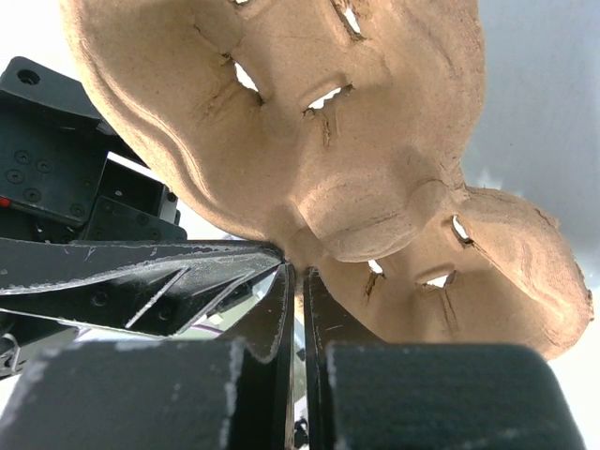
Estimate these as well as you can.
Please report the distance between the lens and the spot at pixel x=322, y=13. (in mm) 113 mm
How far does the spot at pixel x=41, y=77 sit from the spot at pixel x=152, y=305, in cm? 11.5 cm
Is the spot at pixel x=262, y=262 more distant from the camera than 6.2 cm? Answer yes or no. yes
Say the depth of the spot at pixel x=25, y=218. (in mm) 164 mm
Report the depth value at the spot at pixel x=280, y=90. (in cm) 13.5 cm
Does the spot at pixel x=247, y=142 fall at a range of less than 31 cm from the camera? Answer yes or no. yes
